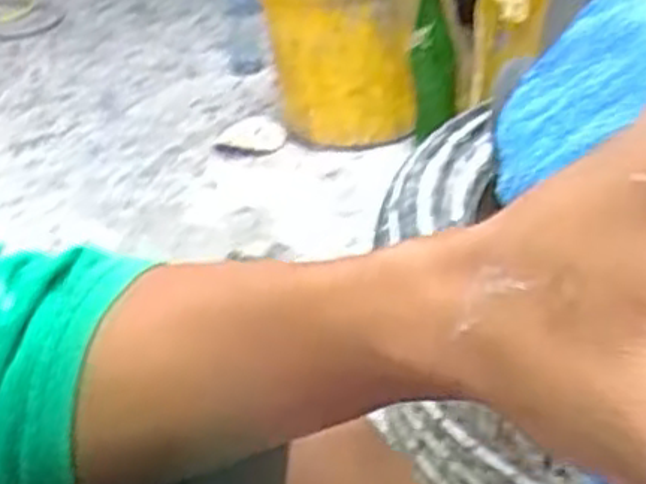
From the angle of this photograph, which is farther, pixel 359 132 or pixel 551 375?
pixel 359 132

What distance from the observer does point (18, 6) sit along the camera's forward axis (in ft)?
7.37

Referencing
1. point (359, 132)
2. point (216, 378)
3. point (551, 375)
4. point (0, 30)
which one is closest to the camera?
point (551, 375)

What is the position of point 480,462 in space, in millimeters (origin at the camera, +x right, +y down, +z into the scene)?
(116, 162, 712)

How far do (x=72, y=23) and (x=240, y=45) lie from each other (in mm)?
686

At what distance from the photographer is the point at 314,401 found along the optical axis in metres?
0.27

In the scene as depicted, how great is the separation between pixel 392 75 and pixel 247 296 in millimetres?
1148

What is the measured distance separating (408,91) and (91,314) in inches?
44.69

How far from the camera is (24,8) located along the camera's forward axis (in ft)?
7.33

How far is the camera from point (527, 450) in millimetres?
670

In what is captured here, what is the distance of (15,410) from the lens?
31.2 cm

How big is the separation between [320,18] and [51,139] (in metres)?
0.56

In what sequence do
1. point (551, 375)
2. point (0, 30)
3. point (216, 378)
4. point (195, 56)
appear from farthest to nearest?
point (0, 30), point (195, 56), point (216, 378), point (551, 375)

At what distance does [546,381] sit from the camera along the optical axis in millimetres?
187

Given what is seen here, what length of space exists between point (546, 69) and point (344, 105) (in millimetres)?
1049

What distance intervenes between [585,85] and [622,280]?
0.668 feet

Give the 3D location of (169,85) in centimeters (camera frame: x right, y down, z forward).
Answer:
(-29.3, -29.9, 177.8)

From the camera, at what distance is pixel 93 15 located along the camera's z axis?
225.8 cm

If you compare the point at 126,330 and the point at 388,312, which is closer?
the point at 388,312

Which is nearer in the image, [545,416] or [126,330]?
[545,416]

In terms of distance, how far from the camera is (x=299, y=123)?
1.49m

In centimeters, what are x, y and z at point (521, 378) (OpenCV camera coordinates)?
(4.0, 2.7, 19.4)

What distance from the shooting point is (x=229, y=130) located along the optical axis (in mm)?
1578
